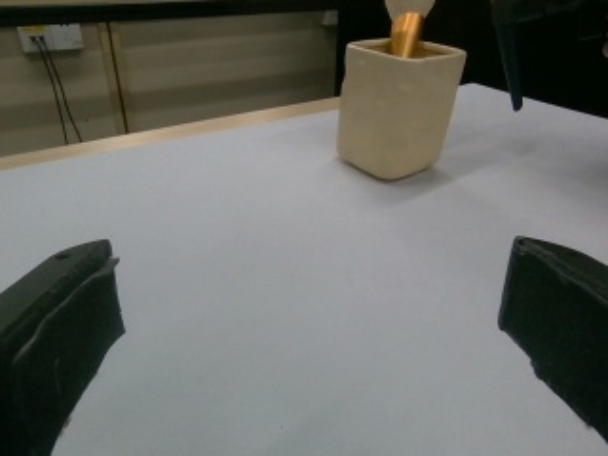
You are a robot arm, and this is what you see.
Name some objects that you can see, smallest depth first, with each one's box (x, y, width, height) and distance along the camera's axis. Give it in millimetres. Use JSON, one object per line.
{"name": "beige square cup", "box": [338, 38, 128, 142], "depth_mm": 339}
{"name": "gold cylindrical object", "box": [390, 13, 34, 46], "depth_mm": 366}
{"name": "white power outlet", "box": [17, 23, 67, 30], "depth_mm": 1236}

